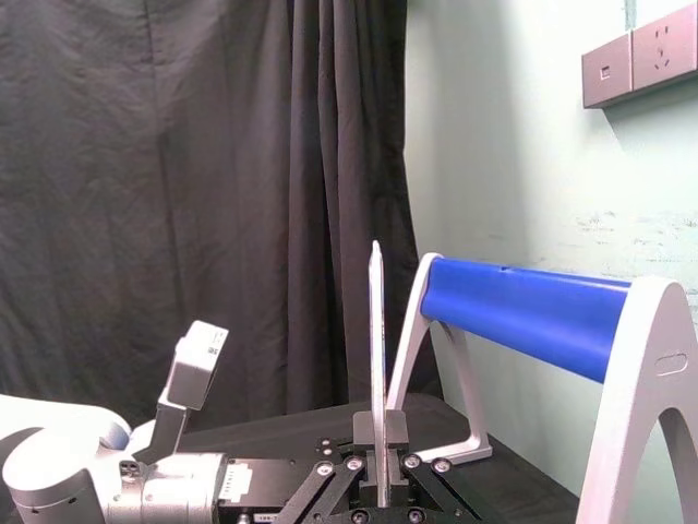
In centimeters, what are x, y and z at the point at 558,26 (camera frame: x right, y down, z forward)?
(36.8, -43.4, 76.2)

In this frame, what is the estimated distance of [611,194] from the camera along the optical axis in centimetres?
69.7

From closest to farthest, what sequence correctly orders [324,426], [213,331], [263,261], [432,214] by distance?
[213,331] < [324,426] < [263,261] < [432,214]

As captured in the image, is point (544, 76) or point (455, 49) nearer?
point (544, 76)

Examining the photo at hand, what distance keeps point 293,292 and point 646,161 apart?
29.55 inches

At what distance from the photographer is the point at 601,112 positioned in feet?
2.298

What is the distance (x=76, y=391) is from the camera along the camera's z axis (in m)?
1.214

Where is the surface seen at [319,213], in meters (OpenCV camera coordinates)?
(-0.083, -0.135, 1.046)

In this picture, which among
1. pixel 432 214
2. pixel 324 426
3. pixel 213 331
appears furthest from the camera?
pixel 432 214

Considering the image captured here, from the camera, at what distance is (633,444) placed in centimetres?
25.6

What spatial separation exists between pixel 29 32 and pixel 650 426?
5.052 ft

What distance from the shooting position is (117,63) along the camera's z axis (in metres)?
1.141

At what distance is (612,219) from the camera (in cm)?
69.9

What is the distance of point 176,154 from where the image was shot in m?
1.158

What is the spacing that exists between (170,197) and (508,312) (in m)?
1.043

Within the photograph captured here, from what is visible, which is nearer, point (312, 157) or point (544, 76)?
point (544, 76)

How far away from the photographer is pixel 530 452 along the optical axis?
95.0 cm

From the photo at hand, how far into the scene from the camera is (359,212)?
0.903 metres

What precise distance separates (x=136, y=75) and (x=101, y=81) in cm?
9.6

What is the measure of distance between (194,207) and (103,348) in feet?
1.577

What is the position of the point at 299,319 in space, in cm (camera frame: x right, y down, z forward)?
(-13.2, 12.3, 105.1)

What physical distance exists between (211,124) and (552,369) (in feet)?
3.356

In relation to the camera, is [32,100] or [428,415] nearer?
[428,415]
